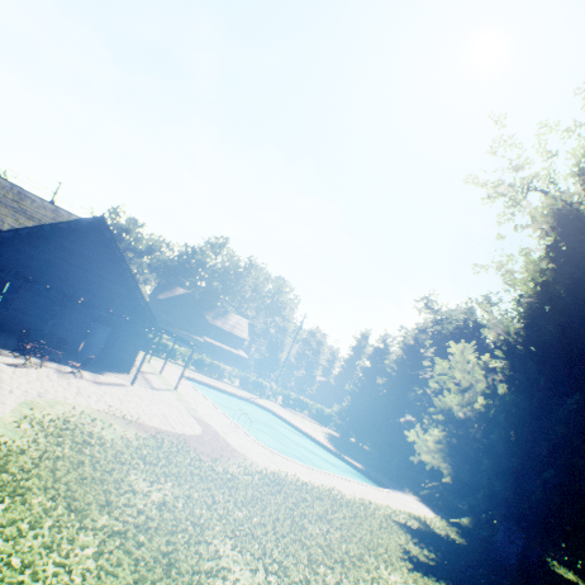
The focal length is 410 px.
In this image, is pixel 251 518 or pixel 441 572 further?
pixel 441 572

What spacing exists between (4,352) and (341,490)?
1576 cm

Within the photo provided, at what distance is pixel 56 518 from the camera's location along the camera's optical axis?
658 centimetres

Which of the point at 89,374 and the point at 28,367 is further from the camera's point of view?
the point at 89,374

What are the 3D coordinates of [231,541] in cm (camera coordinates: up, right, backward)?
(-559, -138, -859)

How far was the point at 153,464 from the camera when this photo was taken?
36.4 ft

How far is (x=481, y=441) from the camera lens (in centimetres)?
1773

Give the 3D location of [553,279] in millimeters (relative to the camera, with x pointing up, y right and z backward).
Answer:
(483, 11428, -18311)

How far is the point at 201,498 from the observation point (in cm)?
1024

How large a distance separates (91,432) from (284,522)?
618 centimetres

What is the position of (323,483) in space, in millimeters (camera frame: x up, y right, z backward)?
(-8758, 1389, -17902)

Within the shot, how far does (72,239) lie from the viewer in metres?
22.3

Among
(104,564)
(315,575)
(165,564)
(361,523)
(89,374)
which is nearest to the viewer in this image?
(104,564)

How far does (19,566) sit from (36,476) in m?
2.79

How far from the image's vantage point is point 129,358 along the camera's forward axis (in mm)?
23900

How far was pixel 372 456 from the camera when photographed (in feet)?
121

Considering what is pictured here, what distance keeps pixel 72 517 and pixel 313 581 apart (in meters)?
5.20

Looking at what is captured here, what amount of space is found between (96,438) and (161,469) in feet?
6.76

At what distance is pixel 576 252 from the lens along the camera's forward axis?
1786cm

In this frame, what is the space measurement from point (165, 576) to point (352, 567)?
5711 millimetres

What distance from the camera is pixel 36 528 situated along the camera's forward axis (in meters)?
6.11

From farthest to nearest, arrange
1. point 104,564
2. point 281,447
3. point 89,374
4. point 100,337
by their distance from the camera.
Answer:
point 281,447
point 100,337
point 89,374
point 104,564

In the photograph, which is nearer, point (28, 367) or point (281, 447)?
point (28, 367)
